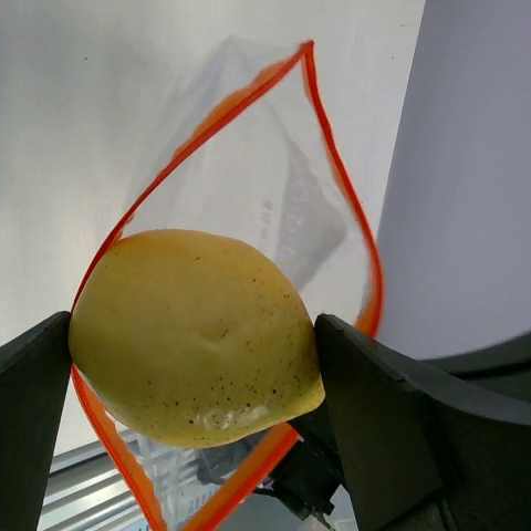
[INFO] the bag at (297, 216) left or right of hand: right
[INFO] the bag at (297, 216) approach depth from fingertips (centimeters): 31.8
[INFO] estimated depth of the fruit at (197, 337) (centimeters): 12.1
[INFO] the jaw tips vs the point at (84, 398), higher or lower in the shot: higher
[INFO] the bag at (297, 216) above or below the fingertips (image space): above
